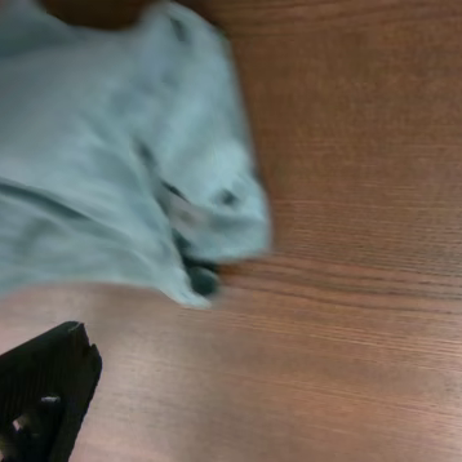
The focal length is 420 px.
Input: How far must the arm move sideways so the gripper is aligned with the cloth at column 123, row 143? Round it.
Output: 10 centimetres to the left
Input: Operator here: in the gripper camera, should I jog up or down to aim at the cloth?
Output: up
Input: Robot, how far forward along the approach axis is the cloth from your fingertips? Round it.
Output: 18 centimetres
